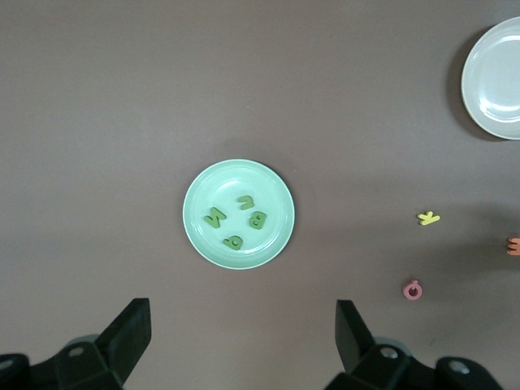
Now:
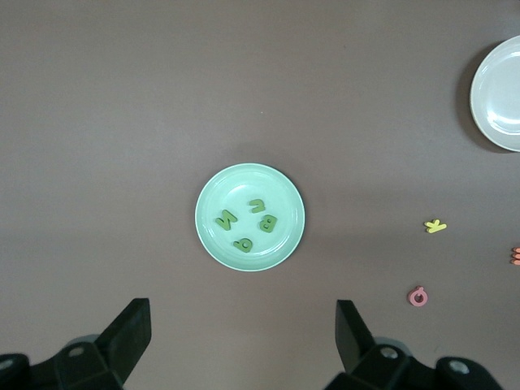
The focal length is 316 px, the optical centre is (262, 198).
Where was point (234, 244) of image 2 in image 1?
[224, 241]
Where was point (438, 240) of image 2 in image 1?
[431, 232]
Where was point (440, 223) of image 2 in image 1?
[434, 214]
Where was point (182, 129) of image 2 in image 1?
[167, 126]
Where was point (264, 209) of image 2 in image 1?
[253, 205]
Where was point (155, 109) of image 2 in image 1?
[139, 106]
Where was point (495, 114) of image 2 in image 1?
[487, 102]
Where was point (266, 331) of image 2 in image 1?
[259, 329]
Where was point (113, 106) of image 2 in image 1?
[96, 104]
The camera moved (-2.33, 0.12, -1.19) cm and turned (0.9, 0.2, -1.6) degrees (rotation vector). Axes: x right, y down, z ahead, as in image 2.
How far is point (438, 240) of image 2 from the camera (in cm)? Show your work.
Same point in image 1: (431, 232)
Lens distortion: small
With the camera's turn undone = (431, 232) rotated by (-0.9, -0.2, 1.6) degrees = (429, 242)
Parallax in x = 429 - 438 = -9 px, too small to triangulate
Depth by eye ≈ 59.3 cm
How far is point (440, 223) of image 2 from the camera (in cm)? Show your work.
Same point in image 1: (434, 214)
Lens distortion: small
With the camera's turn undone = (434, 214) rotated by (-0.9, -0.2, 1.6) degrees = (432, 224)
Parallax in x = 432 - 440 = -8 px, too small to triangulate
Depth by eye ≈ 58.8 cm
